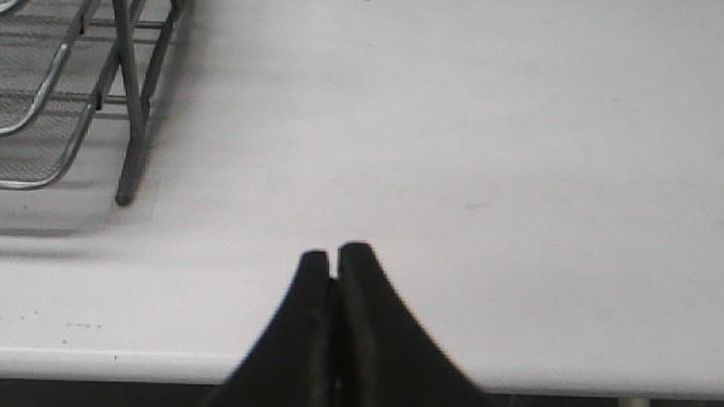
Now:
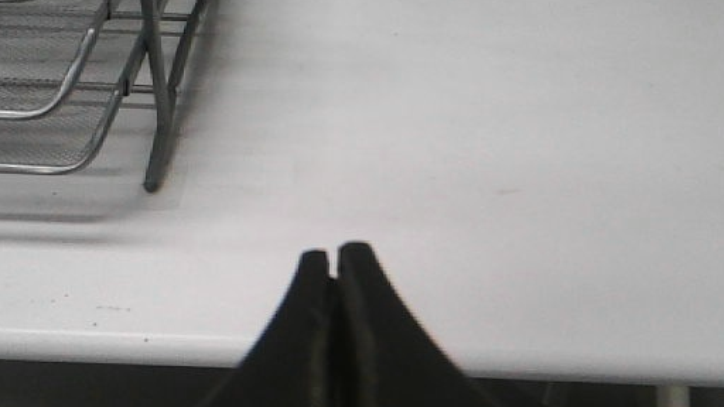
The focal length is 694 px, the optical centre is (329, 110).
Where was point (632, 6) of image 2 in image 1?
[603, 18]
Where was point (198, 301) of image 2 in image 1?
[171, 318]
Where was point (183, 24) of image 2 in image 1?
[157, 32]
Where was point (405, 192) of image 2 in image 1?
[378, 206]
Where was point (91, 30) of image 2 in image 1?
[63, 46]
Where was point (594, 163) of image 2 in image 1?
[564, 177]
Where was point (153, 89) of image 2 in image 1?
[126, 100]
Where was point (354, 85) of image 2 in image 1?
[329, 96]
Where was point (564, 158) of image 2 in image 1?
[535, 172]
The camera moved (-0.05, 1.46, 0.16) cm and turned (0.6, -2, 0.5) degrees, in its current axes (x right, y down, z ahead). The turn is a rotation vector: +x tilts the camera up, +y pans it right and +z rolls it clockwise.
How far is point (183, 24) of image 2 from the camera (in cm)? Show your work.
Match in image 1: (157, 32)
Lens distortion: small
With the camera's turn undone = (157, 32) rotated by (-0.6, 2, -0.5) degrees = (182, 41)
Parallax in y = 41 − 24 = 17 px
Pixels from centre = 41 − 110 = -69 px
Depth = (focal length × move down − pixels from centre × move ahead) ÷ parallax = (694 × 1.46 − (-69) × 0.16) ÷ 17 = (1013.24 − (-11.04)) ÷ 17 = 1024.28 ÷ 17 = 60.3 cm
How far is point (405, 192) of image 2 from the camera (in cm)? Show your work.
Match in image 1: (378, 206)
Lens distortion: small
With the camera's turn undone = (378, 206) rotated by (-0.6, 2, -0.5) degrees = (403, 213)
Parallax in y = 213 − 192 = 21 px
Pixels from centre = 213 − 110 = 103 px
Depth = (focal length × move down − pixels from centre × move ahead) ÷ parallax = (694 × 1.46 − 103 × 0.16) ÷ 21 = (1013.24 − 16.48) ÷ 21 = 996.76 ÷ 21 = 47.5 cm
